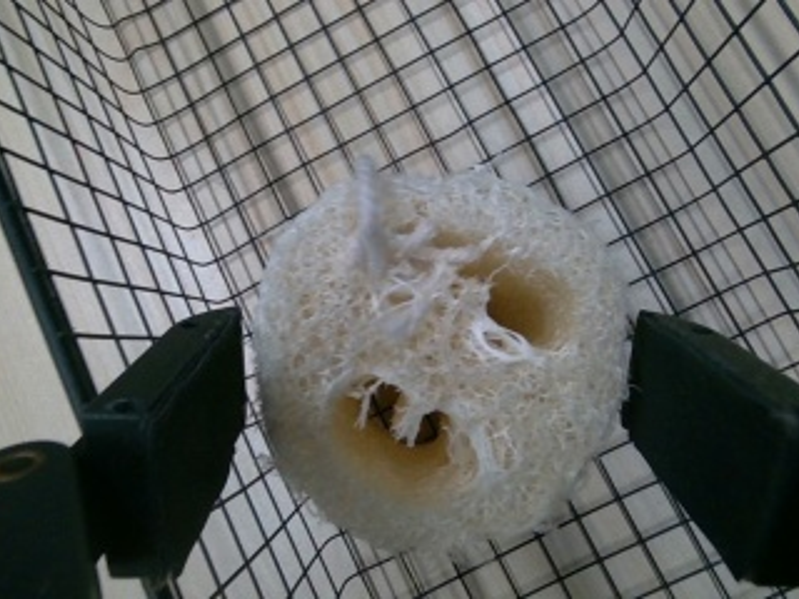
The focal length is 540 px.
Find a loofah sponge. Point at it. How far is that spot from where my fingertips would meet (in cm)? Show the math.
Where the fingertips would meet: at (423, 341), depth ≈ 11.2 cm
Loofah sponge: at (438, 318), depth ≈ 8.2 cm
Forward = object depth - fingertip depth = 8.2 - 11.2 = -3.0 cm
Right of the fingertips ≈ 0.0 cm
Down from the fingertips ≈ -0.6 cm
Straight-line distance = √(forward² + right² + down²) = √((-3.0)² + 0.0² + (-0.6)²) = 3.1 cm
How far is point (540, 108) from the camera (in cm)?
16.5
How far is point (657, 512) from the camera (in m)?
0.152
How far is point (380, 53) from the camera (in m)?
0.173
